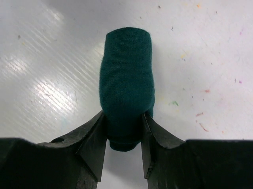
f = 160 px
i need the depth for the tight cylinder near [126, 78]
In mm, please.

Roughly 120 mm

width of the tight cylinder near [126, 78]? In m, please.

Roughly 0.046 m

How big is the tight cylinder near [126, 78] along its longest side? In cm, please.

Roughly 10.1 cm

